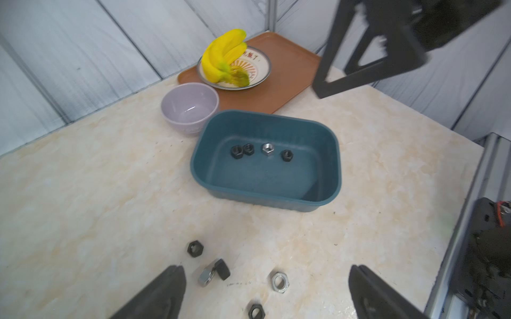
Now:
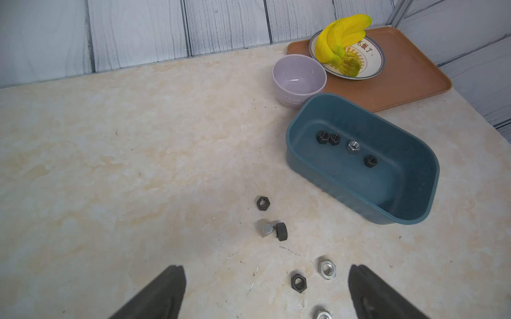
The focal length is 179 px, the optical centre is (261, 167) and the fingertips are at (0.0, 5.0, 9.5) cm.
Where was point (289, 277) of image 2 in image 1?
[246, 313]
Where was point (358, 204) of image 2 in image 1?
[284, 204]
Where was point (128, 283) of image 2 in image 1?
out of view
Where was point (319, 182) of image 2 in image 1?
[246, 199]
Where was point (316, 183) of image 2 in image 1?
[244, 200]
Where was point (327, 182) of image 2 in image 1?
[251, 197]
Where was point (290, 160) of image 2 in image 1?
[210, 191]
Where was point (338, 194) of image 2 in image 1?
[266, 202]
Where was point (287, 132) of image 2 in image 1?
[190, 166]
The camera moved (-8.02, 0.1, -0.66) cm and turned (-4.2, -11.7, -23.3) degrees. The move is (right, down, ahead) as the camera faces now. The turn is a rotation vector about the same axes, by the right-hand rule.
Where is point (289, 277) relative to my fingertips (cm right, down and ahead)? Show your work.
In image 1: (246, 313)
Lens distortion: small
Without the rotation = (246, 313) rotated by (4.2, 11.7, 23.3) degrees = (232, 280)
Disparity in x = 232 - 289 = -57 px
Pixels from centre = 232 - 261 = -29 px
Depth = (focal length * move right - pixels from centre * move ahead) / disparity = (179 * (-8.02) - (-29) * (-0.66)) / (-57) = (-1435.58 - 19.14) / (-57) = -1454.72 / (-57) = 25.5 cm
Right of the camera: about 4.0 cm
Down from the camera: about 14.6 cm
From the fingertips = (right, down, depth) - fingertips = (4.0, 14.6, 25.5) - (0.0, 5.0, 9.5) = (4.0, 9.6, 16.0) cm
Between the fingers? no
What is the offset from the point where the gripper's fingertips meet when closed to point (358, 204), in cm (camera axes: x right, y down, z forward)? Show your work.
In image 1: (284, 204)
Lens distortion: small
Without the rotation = (284, 204) rotated by (4.2, 11.7, 23.3) degrees = (306, 206)
Disparity in x = 306 - 358 = -52 px
Pixels from centre = 306 - 261 = 45 px
Depth = (focal length * move right - pixels from centre * move ahead) / disparity = (179 * (-8.02) - 45 * (-0.66)) / (-52) = (-1435.58 - (-29.7)) / (-52) = -1405.88 / (-52) = 27.0 cm
Right of the camera: about 14.6 cm
Down from the camera: about 5.2 cm
From the fingertips = (right, down, depth) - fingertips = (14.6, 5.2, 27.0) - (0.0, 5.0, 9.5) = (14.6, 0.2, 17.5) cm
Between the fingers? no
